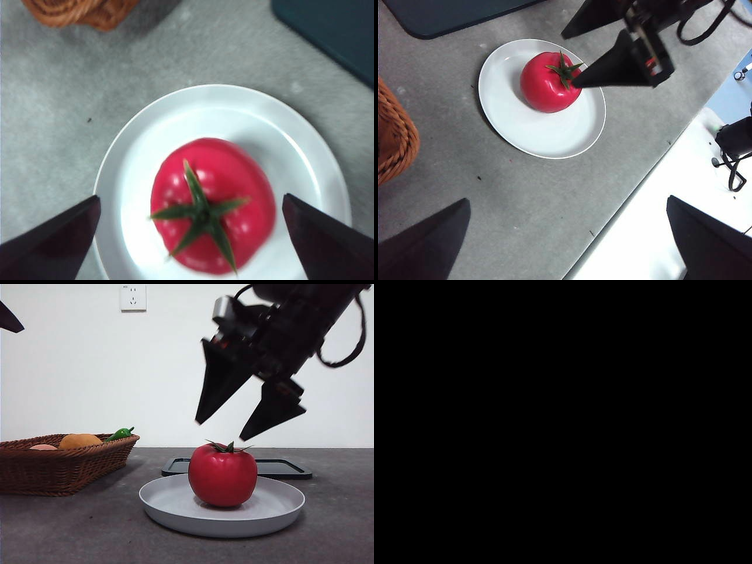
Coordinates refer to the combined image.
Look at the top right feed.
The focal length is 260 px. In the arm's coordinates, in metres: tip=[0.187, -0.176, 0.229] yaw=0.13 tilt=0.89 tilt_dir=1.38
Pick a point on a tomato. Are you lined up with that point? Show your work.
Tomato: at (547, 81)
Going straight down, the gripper lands at: (503, 246)
Error right in the picture ≈ 0.022 m
Error up in the picture ≈ 0.180 m
Picture right, in the arm's axes = (cos(yaw), sin(yaw)) = (cos(0.13), sin(0.13)) = (0.992, 0.130)
Picture up, in the arm's axes = (-sin(yaw), cos(yaw)) = (-0.130, 0.992)
Move = error right * picture right + error up * picture up = 0.022 * (0.992, 0.130) + 0.180 * (-0.130, 0.992) = (-0.002, 0.181) m
Target = tip + move = (0.187, -0.176) + (-0.002, 0.181) = (0.185, 0.005) m
Length of the move = sqrt((-0.002)^2 + 0.181^2) = 0.181 m
Lined up (within 0.02 m)? 0.181 >= 0.02, so no
